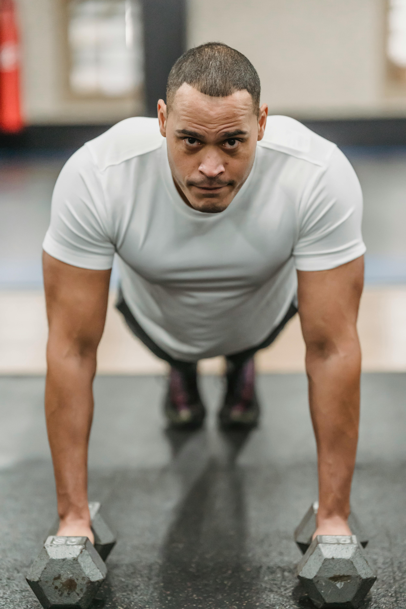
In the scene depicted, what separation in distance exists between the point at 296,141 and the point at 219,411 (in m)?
1.59

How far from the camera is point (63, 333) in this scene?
7.78 feet

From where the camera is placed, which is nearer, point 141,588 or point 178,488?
point 141,588

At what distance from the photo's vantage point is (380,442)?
3.53 m

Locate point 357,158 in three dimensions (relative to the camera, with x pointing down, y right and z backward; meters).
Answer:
(-1.47, 1.56, -13.61)

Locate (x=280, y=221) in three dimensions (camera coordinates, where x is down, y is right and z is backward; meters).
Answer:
(-0.14, 0.13, -2.31)

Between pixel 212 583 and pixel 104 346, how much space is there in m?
2.51

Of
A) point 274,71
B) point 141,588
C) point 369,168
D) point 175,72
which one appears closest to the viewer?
point 175,72

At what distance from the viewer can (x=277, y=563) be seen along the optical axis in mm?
2586

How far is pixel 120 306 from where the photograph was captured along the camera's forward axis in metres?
3.12

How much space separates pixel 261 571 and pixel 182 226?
2.23 feet

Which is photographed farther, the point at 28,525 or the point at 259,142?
the point at 28,525

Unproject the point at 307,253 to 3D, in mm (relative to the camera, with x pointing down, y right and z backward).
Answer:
(-88, 179, -2318)

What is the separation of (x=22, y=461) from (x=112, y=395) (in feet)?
2.49

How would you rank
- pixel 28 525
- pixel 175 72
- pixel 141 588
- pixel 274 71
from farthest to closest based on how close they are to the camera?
pixel 274 71, pixel 28 525, pixel 141 588, pixel 175 72

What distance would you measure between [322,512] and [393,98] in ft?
41.9

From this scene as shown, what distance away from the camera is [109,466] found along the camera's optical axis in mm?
3367

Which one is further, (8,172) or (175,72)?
(8,172)

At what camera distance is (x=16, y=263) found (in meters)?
6.94

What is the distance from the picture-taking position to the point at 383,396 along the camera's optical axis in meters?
4.02

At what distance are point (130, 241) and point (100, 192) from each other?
0.13m

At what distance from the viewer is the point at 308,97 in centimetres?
1492

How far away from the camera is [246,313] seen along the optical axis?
281cm
